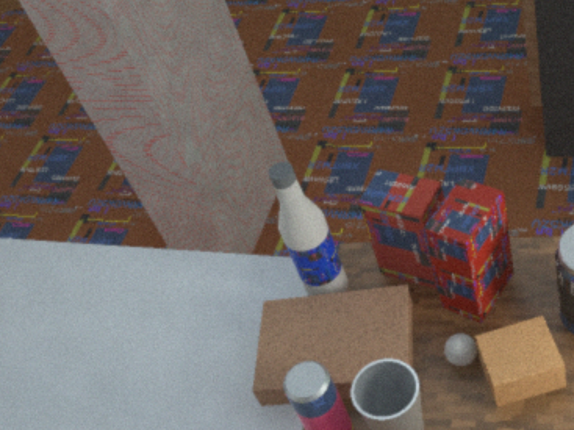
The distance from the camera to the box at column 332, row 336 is 42 inches.
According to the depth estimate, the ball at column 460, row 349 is 39 inches from the camera.
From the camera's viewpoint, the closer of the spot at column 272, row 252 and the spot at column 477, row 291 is the spot at column 477, row 291.
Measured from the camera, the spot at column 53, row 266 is 54 inches away.
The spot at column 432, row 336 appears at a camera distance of 42 inches.
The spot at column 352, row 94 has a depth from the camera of 110 inches.
